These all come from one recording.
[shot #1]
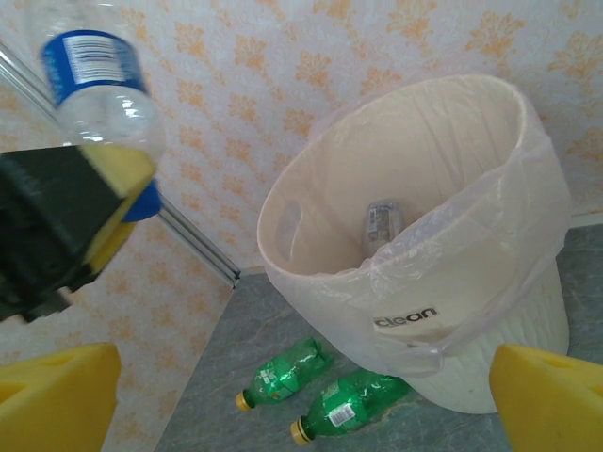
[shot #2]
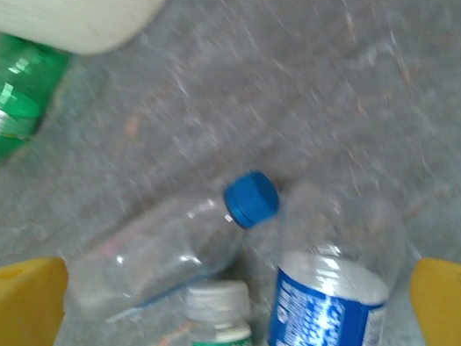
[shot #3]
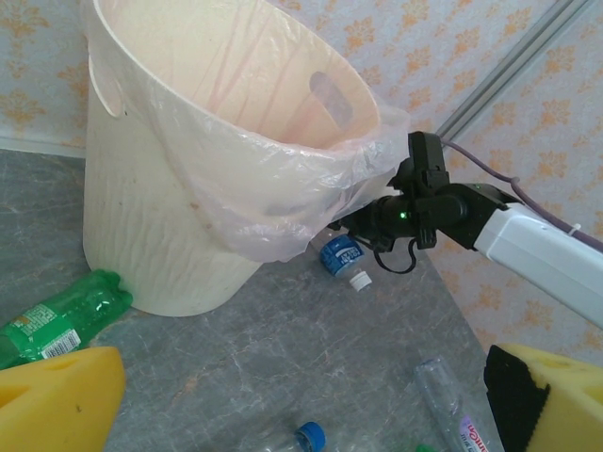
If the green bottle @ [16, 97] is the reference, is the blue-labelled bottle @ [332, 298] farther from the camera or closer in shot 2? closer
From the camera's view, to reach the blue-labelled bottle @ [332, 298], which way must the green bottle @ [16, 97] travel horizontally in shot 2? right
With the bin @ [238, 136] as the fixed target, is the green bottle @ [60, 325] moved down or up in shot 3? up
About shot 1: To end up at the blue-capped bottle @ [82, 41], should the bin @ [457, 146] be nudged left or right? left
